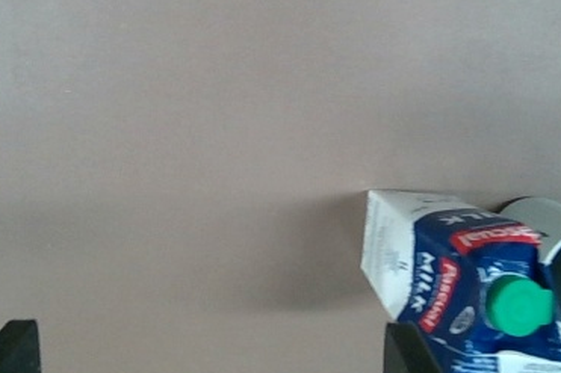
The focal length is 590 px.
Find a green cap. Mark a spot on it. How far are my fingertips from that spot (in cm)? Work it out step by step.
Where the fingertips would meet: pixel (211, 357), depth ≈ 16.4 cm
Green cap: pixel (517, 302), depth ≈ 30.6 cm
Ahead = object depth − fingertip depth = 30.6 − 16.4 = 14.2 cm
Right of the fingertips ≈ 15.2 cm
Down from the fingertips ≈ 2.5 cm
Straight-line distance = √(ahead² + right² + down²) = √(14.2² + 15.2² + 2.5²) = 21.0 cm
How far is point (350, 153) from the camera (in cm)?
49.6
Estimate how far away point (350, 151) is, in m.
0.50
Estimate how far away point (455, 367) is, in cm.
31.1
